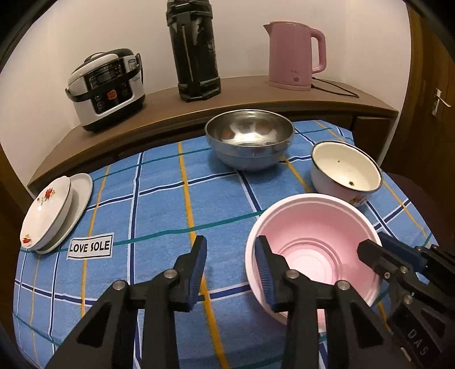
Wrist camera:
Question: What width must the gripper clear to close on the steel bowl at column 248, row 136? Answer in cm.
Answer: 10.7 cm

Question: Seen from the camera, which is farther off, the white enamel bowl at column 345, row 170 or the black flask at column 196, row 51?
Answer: the black flask

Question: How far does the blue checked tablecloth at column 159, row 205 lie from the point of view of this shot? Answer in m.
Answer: 0.220 m

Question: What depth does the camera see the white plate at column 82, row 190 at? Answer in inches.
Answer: 10.1 in

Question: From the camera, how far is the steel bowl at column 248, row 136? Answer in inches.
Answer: 10.8 in

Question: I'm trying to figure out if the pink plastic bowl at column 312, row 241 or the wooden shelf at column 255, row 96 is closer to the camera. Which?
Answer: the pink plastic bowl

